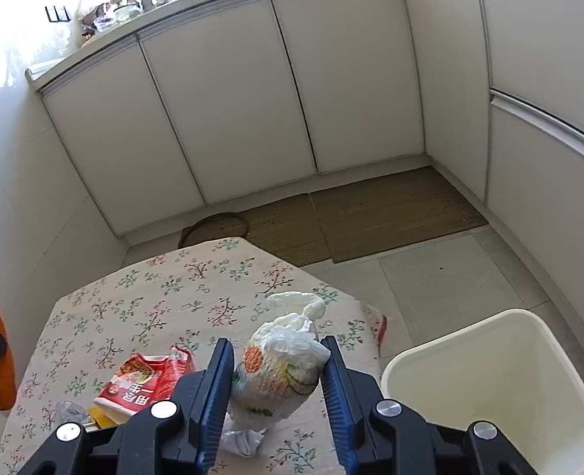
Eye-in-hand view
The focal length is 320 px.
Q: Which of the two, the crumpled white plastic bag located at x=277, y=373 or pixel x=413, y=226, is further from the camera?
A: I'd go with pixel x=413, y=226.
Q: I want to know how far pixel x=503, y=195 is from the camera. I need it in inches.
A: I'd estimate 26.4 in.
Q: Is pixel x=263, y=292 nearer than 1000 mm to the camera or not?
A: yes
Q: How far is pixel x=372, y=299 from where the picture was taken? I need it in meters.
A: The depth is 0.744 m.
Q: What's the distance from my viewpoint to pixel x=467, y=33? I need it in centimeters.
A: It's 57.2 cm away.
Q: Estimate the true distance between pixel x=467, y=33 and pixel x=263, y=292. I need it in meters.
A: Approximately 0.738 m.
